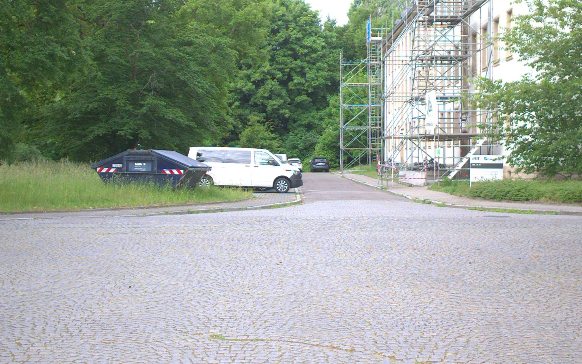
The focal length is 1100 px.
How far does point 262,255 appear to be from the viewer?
659 inches

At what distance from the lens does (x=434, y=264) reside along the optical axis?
15.4m

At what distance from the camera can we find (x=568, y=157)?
129 feet

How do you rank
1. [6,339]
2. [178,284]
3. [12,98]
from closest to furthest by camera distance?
[6,339]
[178,284]
[12,98]

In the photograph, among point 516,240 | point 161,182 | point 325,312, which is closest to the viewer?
point 325,312

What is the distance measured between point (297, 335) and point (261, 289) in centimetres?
305

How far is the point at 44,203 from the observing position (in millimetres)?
30812

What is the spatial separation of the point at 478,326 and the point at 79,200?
22.9 meters

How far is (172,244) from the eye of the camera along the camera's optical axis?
1859 cm

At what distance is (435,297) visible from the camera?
11.8m

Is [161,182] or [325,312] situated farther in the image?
[161,182]

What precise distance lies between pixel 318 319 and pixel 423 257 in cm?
656

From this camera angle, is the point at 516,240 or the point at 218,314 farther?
the point at 516,240

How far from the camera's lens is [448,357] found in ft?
27.4

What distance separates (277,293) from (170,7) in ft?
177

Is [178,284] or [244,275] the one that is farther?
[244,275]

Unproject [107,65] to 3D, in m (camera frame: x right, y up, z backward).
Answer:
(-10.61, 6.68, -63.76)

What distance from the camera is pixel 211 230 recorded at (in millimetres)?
21940

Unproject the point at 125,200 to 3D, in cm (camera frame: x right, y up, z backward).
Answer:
(-486, -53, -3226)

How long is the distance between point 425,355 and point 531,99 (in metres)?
30.8

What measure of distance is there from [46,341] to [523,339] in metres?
3.93

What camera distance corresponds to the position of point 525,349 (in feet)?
28.8

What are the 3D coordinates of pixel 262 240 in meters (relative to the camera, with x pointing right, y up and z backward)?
(-0.50, -1.02, -19.44)
